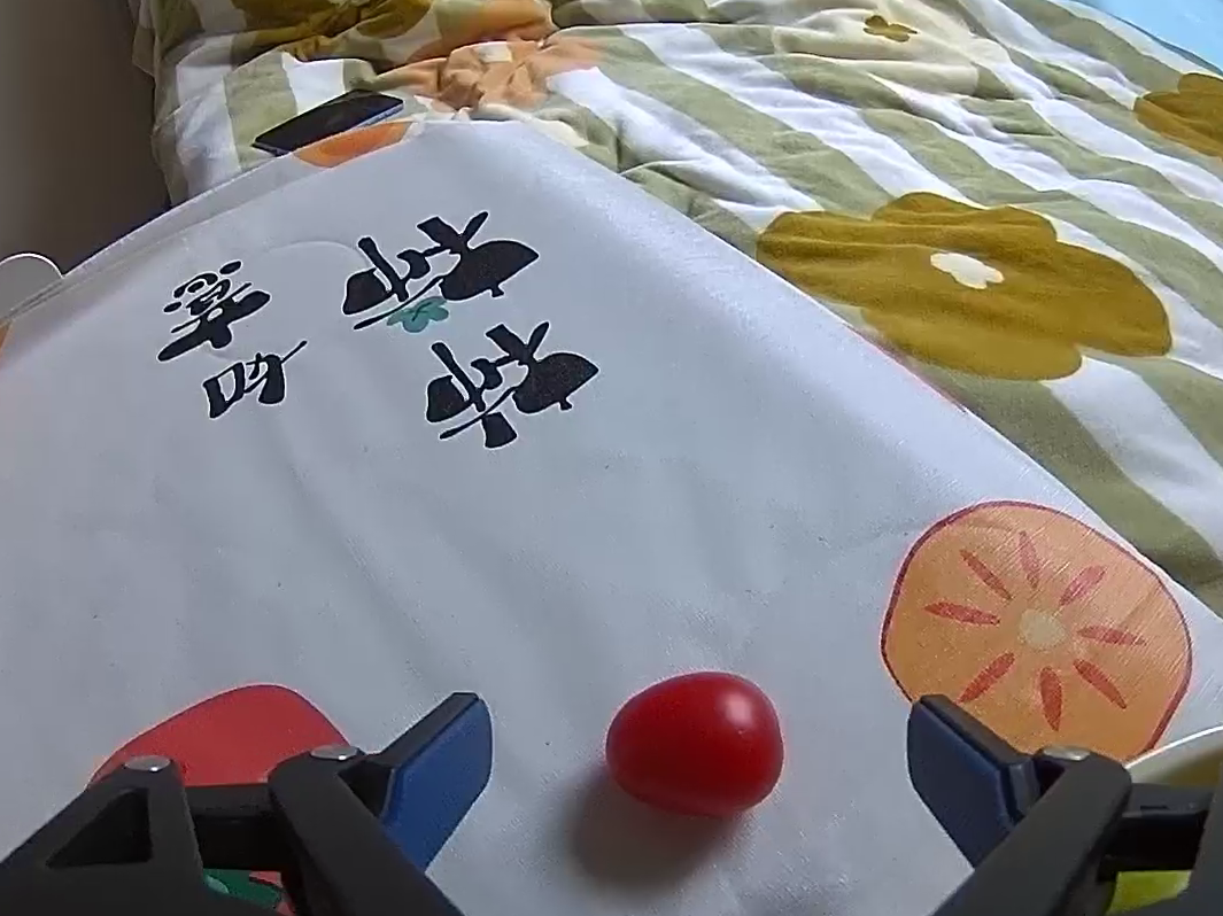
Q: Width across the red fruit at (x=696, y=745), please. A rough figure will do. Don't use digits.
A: thirty-six millimetres
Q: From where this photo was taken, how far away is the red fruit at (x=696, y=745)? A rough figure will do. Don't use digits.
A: one hundred sixty-three millimetres
